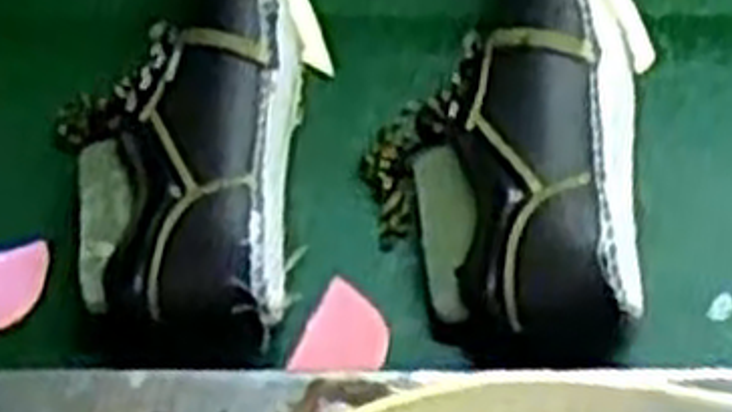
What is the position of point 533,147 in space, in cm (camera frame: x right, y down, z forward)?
(9.0, -3.1, 82.6)

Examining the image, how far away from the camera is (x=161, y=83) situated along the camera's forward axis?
866mm

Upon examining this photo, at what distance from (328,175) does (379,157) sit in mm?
32

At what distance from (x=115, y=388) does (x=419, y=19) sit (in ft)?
1.017

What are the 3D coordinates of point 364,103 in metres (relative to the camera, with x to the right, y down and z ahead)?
(-0.001, -0.062, 0.935)

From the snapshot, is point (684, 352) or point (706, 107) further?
point (706, 107)

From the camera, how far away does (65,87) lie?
3.193ft

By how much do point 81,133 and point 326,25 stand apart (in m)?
0.168

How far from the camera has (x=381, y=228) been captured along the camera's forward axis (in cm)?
89.2

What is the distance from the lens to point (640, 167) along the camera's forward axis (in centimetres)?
90.3

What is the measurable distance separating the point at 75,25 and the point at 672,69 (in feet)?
1.240

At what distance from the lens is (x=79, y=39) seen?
98.3 centimetres

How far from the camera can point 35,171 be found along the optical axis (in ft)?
3.121

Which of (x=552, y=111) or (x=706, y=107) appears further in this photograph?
(x=706, y=107)

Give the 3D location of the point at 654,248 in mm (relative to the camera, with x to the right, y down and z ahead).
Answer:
(162, 24, 870)

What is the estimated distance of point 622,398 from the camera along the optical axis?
0.931 ft

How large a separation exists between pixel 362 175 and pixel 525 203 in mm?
124

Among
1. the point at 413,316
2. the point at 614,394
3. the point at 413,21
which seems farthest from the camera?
the point at 413,21

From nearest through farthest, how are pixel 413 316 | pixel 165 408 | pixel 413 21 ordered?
pixel 165 408 → pixel 413 316 → pixel 413 21

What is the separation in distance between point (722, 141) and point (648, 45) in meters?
0.079

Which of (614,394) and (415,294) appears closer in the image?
(614,394)

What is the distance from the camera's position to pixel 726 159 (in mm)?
902

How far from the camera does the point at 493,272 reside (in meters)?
0.825
